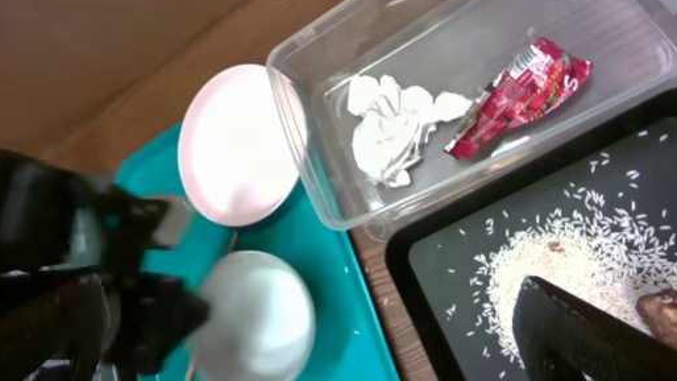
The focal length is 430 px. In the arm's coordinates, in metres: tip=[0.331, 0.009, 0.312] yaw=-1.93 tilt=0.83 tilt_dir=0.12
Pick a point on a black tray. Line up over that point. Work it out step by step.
Black tray: pixel (444, 263)
Going straight down, the gripper lands at: (475, 275)
Gap right in the picture ≈ -0.025 m
Gap up in the picture ≈ 0.010 m
Picture right, in the arm's axes = (cos(yaw), sin(yaw)) = (cos(-1.93), sin(-1.93)) = (-0.352, -0.936)
Picture up, in the arm's axes = (-sin(yaw), cos(yaw)) = (0.936, -0.352)
Move = gap right × picture right + gap up × picture up = -0.025 × (-0.352, -0.936) + 0.010 × (0.936, -0.352) = (0.018, 0.020) m
Goal = tip + move = (0.331, 0.009) + (0.018, 0.020) = (0.349, 0.029) m
Distance to move = √(0.018² + 0.020²) = 0.027 m
Lined up before the move (within 0.02 m)? 0.027 ≥ 0.02, so no
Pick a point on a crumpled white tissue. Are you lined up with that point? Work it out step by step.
Crumpled white tissue: pixel (398, 123)
Going straight down, the gripper lands at: (475, 275)
Gap right in the picture ≈ -0.053 m
Gap up in the picture ≈ 0.137 m
Picture right, in the arm's axes = (cos(yaw), sin(yaw)) = (cos(-1.93), sin(-1.93)) = (-0.352, -0.936)
Picture up, in the arm's axes = (-sin(yaw), cos(yaw)) = (0.936, -0.352)
Move = gap right × picture right + gap up × picture up = -0.053 × (-0.352, -0.936) + 0.137 × (0.936, -0.352) = (0.147, 0.001) m
Goal = tip + move = (0.331, 0.009) + (0.147, 0.001) = (0.478, 0.010) m
Distance to move = √(0.147² + 0.001²) = 0.147 m
Lined up (within 0.02 m)? 0.147 ≥ 0.02, so no
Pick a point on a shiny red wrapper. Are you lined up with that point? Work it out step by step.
Shiny red wrapper: pixel (520, 94)
Going straight down, the gripper lands at: (475, 275)
Gap right in the picture ≈ 0.054 m
Gap up in the picture ≈ 0.152 m
Picture right, in the arm's axes = (cos(yaw), sin(yaw)) = (cos(-1.93), sin(-1.93)) = (-0.352, -0.936)
Picture up, in the arm's axes = (-sin(yaw), cos(yaw)) = (0.936, -0.352)
Move = gap right × picture right + gap up × picture up = 0.054 × (-0.352, -0.936) + 0.152 × (0.936, -0.352) = (0.123, -0.104) m
Goal = tip + move = (0.331, 0.009) + (0.123, -0.104) = (0.454, -0.095) m
Distance to move = √(0.123² + (-0.104)²) = 0.161 m
Lined up (within 0.02 m)? 0.161 ≥ 0.02, so no
